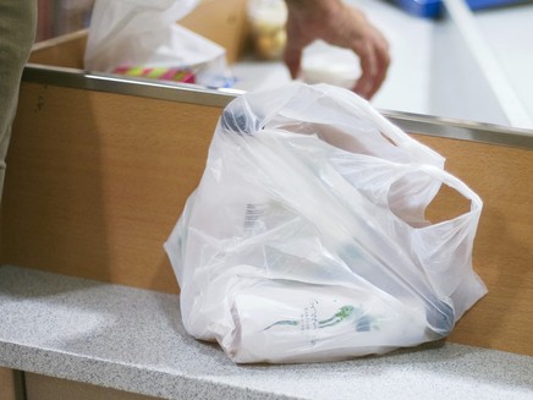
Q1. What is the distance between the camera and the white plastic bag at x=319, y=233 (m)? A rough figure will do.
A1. 1.3 meters

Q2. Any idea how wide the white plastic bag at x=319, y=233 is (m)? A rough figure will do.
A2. 0.3 meters

